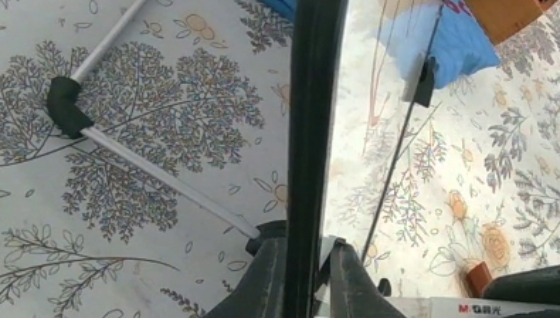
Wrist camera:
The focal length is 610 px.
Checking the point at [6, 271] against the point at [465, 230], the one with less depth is the point at [6, 271].
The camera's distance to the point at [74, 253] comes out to 23 centimetres.
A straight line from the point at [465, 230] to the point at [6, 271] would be 26 centimetres long.
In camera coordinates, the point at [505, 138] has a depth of 45 centimetres.
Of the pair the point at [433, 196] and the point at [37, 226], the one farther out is the point at [433, 196].
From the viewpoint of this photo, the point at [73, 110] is 25 centimetres away.
